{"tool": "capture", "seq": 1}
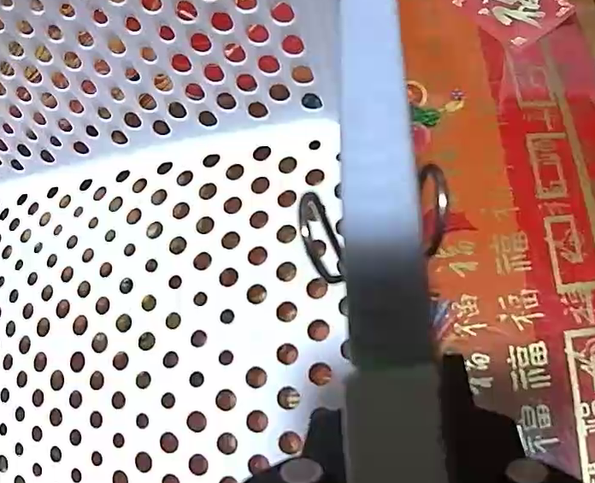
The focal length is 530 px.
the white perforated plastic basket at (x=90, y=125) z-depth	22.8 cm
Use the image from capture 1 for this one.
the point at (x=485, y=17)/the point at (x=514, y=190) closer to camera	the point at (x=514, y=190)
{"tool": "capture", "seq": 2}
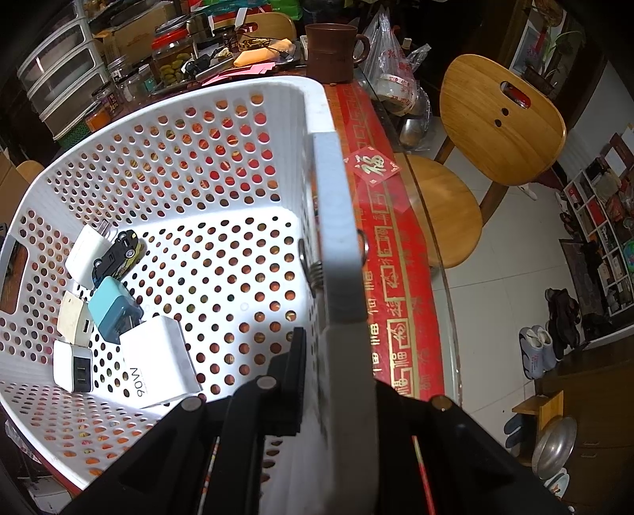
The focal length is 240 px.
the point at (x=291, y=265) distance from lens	19.1 cm
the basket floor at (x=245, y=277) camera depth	18.8 cm
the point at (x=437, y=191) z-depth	71.4 cm
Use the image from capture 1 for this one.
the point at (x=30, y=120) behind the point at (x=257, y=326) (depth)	3.4 cm
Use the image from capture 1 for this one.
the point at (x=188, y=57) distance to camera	19.4 cm
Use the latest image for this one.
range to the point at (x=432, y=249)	20.9 cm
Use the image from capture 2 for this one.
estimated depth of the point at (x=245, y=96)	11.8 cm
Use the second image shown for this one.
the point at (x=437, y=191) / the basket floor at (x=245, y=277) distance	75.8 cm
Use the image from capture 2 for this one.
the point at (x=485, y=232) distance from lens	107.6 cm
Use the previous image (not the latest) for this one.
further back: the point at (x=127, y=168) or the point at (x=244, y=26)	the point at (x=127, y=168)
